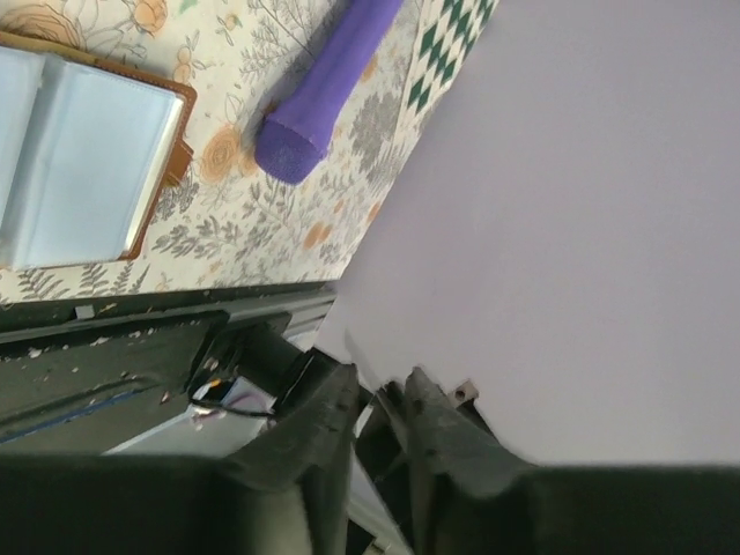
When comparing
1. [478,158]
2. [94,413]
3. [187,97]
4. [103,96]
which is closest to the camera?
[103,96]

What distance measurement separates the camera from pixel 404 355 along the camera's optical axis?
2.768 feet

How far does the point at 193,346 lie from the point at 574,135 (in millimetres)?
640

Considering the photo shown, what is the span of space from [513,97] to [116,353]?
2.250ft

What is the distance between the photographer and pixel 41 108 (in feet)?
0.633

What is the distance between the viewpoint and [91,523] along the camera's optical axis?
0.030 meters

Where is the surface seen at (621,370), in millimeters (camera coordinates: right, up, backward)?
(393, -146, -763)

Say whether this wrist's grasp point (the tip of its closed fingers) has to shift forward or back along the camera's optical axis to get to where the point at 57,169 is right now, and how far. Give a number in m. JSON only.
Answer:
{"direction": "forward", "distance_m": 0.064}

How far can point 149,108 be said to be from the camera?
23.5cm

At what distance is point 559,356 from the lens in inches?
30.86

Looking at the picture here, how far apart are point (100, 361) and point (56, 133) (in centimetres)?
18.4

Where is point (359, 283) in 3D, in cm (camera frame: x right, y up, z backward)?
(-1.8, -1.1, -84.9)

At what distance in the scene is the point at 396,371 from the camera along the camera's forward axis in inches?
33.43

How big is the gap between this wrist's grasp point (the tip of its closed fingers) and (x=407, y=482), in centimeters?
14.3

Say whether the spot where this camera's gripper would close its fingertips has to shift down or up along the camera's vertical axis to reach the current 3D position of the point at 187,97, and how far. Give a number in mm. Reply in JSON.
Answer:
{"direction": "up", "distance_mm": 112}

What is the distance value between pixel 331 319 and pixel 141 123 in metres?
0.646

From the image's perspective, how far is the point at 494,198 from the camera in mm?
797

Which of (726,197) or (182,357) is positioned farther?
(726,197)

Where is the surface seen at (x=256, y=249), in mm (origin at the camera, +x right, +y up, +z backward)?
(-108, 27, -474)

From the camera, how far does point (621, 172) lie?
0.755 m

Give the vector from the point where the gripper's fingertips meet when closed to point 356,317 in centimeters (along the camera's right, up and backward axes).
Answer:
(-2.4, -4.8, -70.6)

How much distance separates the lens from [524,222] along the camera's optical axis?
789mm

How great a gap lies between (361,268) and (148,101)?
2.047 feet

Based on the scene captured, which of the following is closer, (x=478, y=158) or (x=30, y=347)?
(x=30, y=347)

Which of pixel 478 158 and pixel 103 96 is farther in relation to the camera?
pixel 478 158

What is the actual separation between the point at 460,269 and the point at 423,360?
0.164 meters

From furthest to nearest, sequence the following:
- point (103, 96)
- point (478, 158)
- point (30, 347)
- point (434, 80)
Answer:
point (478, 158) > point (434, 80) > point (30, 347) > point (103, 96)
